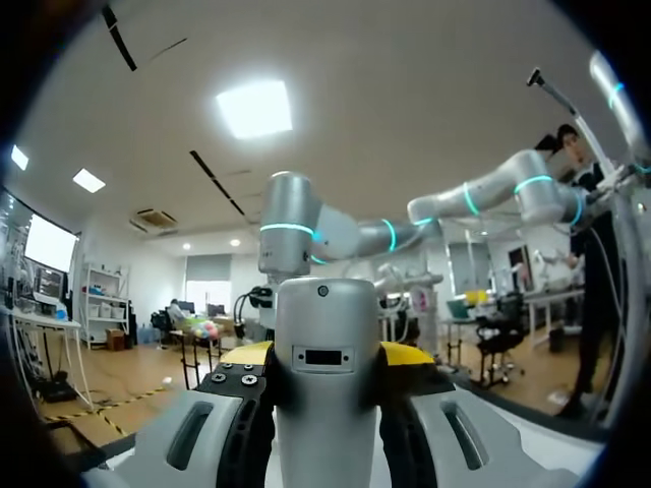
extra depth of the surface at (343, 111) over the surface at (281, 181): 1.4m
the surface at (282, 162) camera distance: 2.4m
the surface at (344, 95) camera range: 1.5m
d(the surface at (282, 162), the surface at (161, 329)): 4.3m
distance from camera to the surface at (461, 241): 4.7m
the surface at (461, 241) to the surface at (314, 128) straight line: 4.5m
